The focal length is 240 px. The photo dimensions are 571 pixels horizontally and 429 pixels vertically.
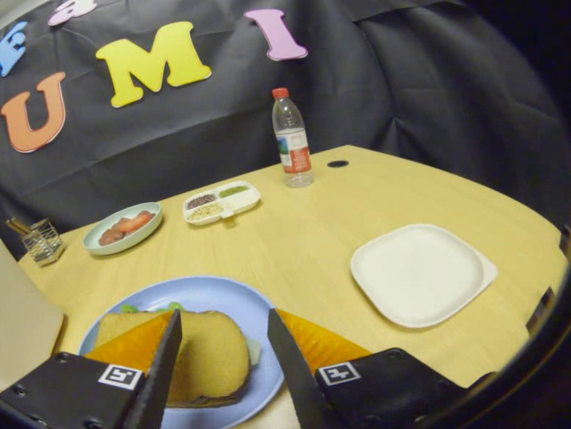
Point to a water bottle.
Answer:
(292, 137)

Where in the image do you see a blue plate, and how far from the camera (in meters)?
[224, 294], 0.217 meters

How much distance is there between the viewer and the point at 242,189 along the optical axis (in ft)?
1.77

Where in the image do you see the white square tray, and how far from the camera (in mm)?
[420,274], 204 mm

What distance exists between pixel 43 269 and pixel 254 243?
20.79 inches

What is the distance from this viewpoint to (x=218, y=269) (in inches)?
11.25

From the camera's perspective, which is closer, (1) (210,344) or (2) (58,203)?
(1) (210,344)

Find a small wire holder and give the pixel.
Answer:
[42, 241]

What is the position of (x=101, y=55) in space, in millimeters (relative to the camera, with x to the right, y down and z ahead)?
(-583, -655, 424)

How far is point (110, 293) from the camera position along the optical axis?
9.71 inches

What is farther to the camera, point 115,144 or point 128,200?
point 128,200

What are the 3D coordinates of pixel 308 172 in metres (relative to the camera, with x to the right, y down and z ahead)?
(0.052, -0.101, 0.496)

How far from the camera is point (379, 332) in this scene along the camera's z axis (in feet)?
0.53

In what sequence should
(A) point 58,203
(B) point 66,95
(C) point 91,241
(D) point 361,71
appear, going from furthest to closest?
(D) point 361,71 → (A) point 58,203 → (B) point 66,95 → (C) point 91,241

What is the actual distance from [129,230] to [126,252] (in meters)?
0.08

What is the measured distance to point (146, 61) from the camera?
516 mm

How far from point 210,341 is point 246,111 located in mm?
774

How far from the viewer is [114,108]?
0.54 meters

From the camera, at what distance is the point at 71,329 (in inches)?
6.58

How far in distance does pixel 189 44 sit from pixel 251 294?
86.9 centimetres

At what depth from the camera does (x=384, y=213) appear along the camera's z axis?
0.35 m
